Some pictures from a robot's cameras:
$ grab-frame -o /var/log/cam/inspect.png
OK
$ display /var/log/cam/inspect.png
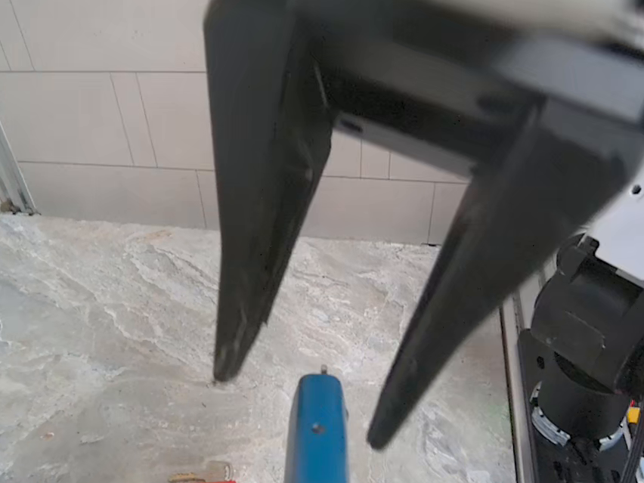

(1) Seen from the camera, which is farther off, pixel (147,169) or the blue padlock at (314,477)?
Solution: pixel (147,169)
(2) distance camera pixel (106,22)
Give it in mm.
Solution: 671
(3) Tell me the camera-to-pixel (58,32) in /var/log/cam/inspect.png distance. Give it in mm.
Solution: 689
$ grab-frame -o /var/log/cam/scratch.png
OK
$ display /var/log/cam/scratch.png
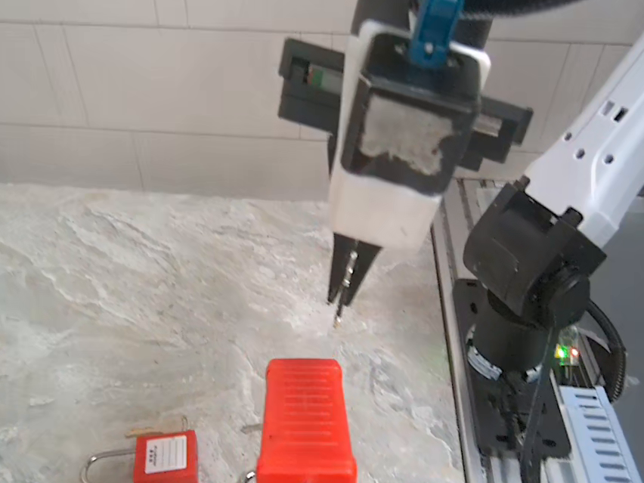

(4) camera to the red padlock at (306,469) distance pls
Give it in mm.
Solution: 95
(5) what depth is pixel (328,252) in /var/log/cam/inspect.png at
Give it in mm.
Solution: 652
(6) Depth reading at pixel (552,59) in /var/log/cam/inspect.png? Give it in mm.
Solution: 97
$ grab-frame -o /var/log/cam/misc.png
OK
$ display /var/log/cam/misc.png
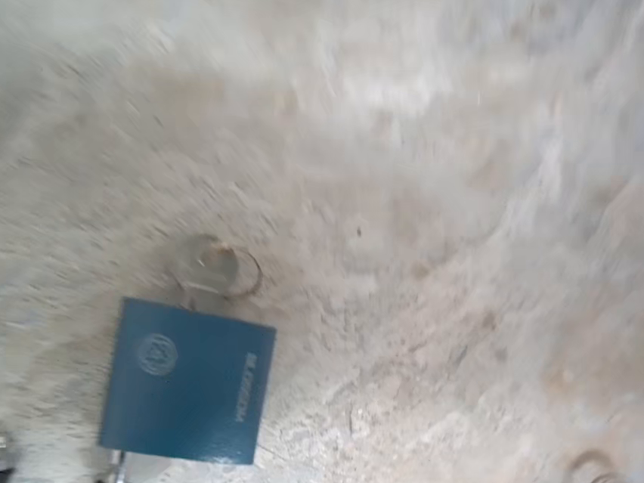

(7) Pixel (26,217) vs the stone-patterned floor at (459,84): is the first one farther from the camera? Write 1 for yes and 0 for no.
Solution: 0
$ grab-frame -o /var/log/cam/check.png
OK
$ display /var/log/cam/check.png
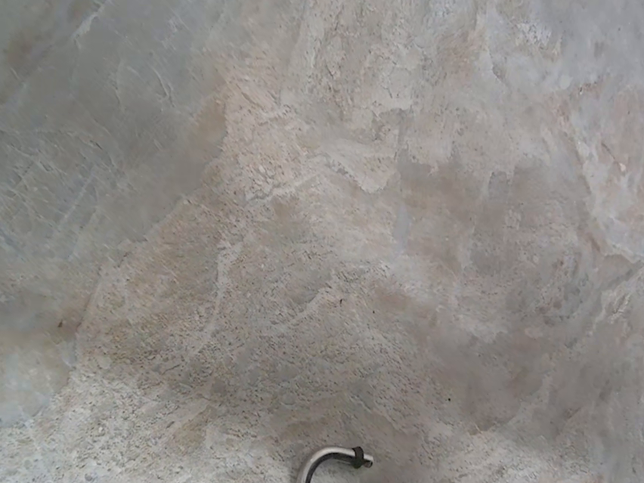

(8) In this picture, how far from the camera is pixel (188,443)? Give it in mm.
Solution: 204
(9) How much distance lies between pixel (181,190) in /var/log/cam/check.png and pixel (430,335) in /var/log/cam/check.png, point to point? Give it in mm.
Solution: 155
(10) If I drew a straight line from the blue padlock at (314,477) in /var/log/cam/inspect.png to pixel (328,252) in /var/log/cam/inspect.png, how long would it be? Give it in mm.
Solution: 566
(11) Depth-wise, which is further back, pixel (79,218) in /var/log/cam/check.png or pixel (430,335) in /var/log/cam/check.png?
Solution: pixel (430,335) in /var/log/cam/check.png
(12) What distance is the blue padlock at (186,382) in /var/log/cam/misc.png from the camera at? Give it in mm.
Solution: 134
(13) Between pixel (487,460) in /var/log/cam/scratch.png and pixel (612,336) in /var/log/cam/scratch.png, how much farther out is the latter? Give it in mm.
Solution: 88
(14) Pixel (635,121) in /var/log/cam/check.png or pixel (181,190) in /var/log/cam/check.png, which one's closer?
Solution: pixel (181,190) in /var/log/cam/check.png
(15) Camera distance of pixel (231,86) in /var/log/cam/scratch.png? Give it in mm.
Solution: 691
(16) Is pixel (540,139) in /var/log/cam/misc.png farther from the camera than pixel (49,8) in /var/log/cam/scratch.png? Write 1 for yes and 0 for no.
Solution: 0
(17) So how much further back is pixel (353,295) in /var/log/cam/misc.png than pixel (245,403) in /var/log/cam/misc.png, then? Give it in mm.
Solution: 34
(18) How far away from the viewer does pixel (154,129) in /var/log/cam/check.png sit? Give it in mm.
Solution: 219
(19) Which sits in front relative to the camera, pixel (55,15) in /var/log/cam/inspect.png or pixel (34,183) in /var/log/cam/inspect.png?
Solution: pixel (55,15) in /var/log/cam/inspect.png
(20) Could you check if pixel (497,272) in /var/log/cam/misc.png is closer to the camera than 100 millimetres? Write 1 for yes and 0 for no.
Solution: 0
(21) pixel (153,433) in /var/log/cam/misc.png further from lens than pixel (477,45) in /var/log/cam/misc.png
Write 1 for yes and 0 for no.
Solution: 0
